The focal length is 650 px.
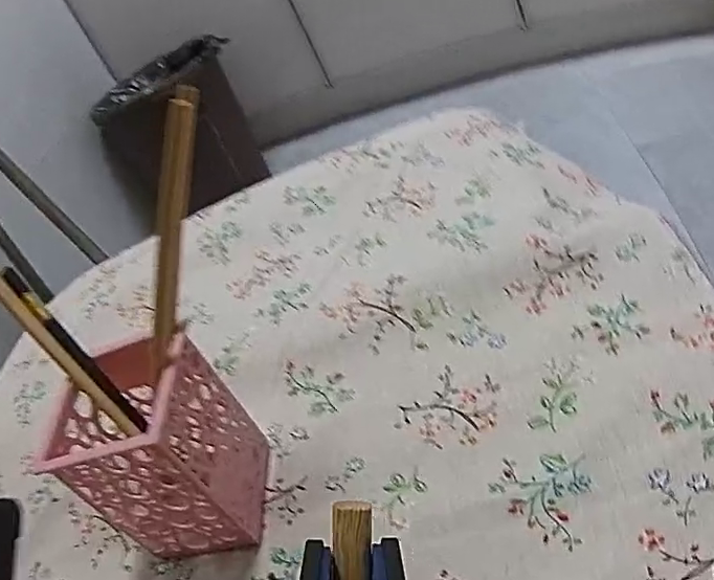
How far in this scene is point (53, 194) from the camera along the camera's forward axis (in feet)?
3.252

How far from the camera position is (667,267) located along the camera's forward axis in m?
0.349

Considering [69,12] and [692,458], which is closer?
[692,458]

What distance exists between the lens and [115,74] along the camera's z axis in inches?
49.17

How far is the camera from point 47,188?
3.214 ft

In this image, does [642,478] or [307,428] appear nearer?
[642,478]

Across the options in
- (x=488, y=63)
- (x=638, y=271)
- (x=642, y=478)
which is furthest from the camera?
(x=488, y=63)

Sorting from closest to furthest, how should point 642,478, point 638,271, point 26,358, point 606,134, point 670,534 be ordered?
point 670,534, point 642,478, point 638,271, point 26,358, point 606,134

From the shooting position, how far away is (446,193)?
0.476 metres

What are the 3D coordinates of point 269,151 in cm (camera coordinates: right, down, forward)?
(-18.5, -30.2, 136.1)

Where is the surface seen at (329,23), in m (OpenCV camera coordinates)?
(-0.052, -0.523, 1.184)

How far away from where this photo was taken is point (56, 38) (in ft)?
3.554

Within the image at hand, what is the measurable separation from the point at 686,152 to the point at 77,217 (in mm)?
980

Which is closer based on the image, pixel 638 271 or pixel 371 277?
pixel 638 271

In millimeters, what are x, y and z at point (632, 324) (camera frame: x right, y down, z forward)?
(149, 14, 328)

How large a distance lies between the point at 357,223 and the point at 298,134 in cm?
91.7

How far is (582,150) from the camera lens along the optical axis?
0.958 metres

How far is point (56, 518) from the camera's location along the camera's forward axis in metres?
0.384

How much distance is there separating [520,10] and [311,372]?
1.023 m

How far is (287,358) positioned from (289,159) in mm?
945

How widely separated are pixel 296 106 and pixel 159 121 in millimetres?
345

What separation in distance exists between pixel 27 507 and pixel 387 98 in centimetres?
108.8

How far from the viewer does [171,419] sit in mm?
271
